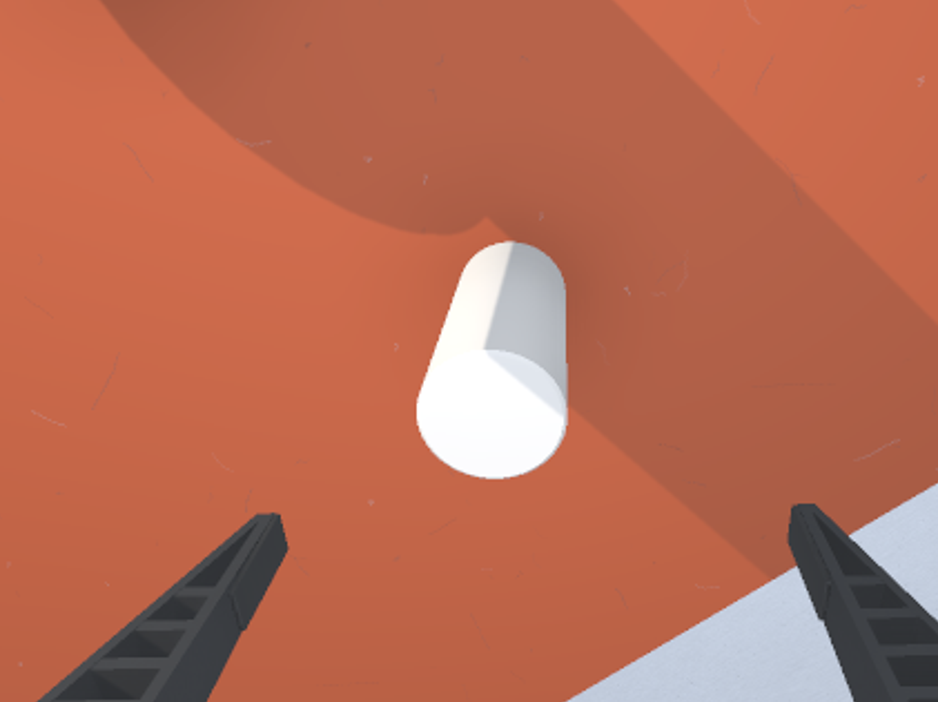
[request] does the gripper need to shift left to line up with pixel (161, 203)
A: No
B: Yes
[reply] B
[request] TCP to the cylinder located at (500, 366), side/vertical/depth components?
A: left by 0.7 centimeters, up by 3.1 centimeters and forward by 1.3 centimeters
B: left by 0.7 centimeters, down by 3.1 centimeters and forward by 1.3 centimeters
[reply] A
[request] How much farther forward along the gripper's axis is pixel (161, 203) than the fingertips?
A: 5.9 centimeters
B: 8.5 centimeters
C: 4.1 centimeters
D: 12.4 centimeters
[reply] B
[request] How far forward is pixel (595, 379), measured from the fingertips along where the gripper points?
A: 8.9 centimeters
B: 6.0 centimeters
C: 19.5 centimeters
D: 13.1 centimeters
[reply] A
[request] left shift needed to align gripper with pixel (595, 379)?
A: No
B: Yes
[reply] A
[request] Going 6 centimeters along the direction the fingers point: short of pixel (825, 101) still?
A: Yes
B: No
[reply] A
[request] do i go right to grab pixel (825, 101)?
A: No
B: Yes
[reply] B
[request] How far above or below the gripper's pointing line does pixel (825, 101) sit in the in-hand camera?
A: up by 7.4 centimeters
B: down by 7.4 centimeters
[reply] A
